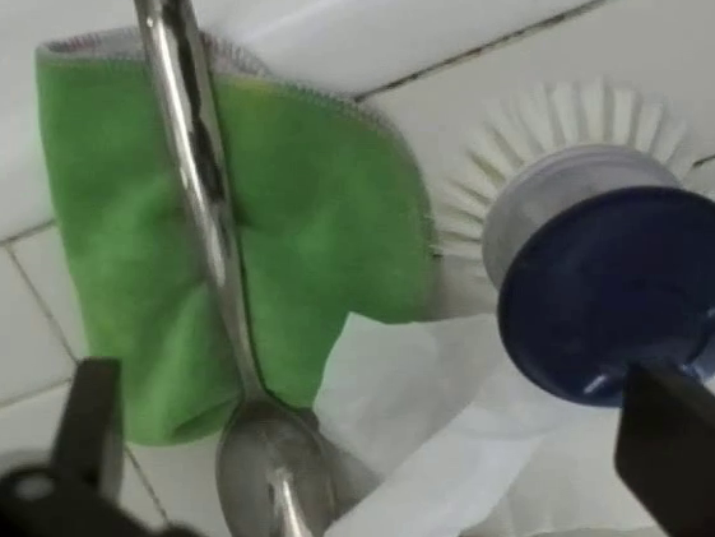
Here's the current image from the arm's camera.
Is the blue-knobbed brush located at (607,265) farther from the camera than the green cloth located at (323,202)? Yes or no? No.
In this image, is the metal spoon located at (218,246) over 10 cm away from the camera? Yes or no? Yes.
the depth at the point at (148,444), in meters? About 0.294 m.
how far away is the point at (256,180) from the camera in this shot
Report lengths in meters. About 0.270 m.
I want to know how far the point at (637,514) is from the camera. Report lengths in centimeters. About 31.1 cm.
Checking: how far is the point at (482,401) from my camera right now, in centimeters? About 28.6 cm.
